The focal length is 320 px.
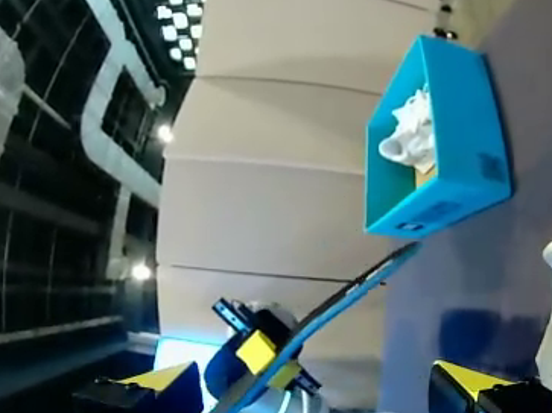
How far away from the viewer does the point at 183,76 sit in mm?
5611

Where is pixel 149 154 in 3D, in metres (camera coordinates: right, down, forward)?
(-2.507, -1.085, 5.980)

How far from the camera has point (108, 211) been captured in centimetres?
538.5

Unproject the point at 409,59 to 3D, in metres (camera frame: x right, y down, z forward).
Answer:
(0.250, -0.299, 0.546)

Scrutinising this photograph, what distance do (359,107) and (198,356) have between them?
2.000 meters

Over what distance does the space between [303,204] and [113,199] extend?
4782 mm

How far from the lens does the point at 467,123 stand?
0.423 metres

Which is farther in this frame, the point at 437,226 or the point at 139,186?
the point at 139,186

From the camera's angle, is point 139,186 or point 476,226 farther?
point 139,186

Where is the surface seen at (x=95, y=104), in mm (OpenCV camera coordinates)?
(-3017, -1774, 4531)

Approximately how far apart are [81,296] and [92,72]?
12.308ft

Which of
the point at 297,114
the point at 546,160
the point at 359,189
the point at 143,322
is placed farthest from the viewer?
the point at 143,322

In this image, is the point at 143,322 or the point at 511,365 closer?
the point at 511,365

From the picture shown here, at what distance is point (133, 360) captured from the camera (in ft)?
18.281

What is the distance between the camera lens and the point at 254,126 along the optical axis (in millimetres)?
2065

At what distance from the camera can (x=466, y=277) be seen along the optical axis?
0.498m

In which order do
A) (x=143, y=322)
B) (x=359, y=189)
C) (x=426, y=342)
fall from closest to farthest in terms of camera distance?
(x=426, y=342) < (x=359, y=189) < (x=143, y=322)

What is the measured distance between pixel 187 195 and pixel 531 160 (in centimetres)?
185.7

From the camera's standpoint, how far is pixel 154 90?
5.697m

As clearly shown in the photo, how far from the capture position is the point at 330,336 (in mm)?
1932

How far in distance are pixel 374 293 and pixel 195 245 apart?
3.885ft

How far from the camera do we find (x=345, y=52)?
2.160 meters

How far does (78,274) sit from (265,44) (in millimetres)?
4785
